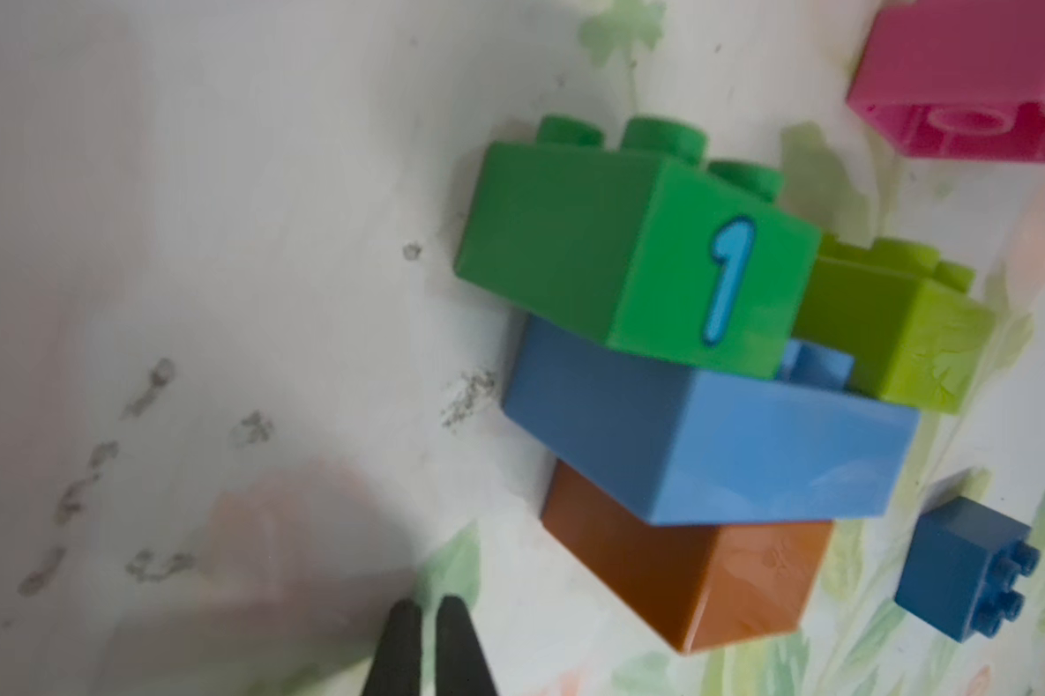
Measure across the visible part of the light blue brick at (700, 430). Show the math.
True size ≈ 7.0 cm
Endpoints: (506, 412), (907, 451)
Size in pixels = sqrt((907 - 506)^2 + (451 - 412)^2) = 403 px
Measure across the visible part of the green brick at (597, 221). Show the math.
True size ≈ 4.4 cm
Endpoints: (476, 187), (805, 281)
Size in pixels = sqrt((805 - 476)^2 + (281 - 187)^2) = 342 px
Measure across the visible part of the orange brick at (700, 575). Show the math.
True size ≈ 4.1 cm
Endpoints: (562, 544), (807, 599)
Size in pixels = sqrt((807 - 562)^2 + (599 - 544)^2) = 251 px
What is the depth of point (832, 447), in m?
0.09
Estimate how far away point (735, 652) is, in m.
0.16
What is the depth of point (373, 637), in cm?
9.8
